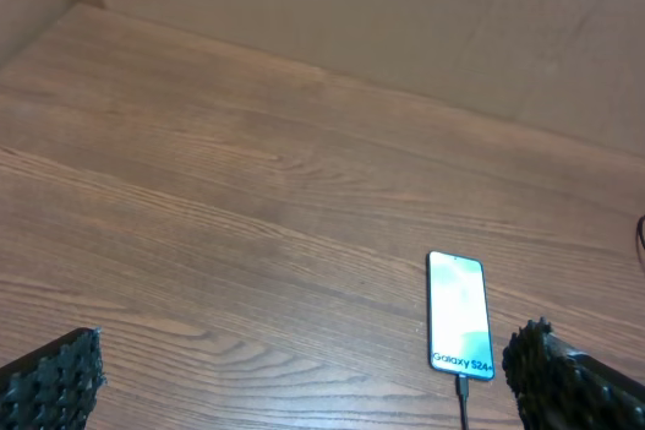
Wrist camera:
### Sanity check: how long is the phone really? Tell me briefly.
Along its longest axis, the phone measures 153mm.

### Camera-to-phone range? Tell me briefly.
The phone appears at a camera distance of 480mm.

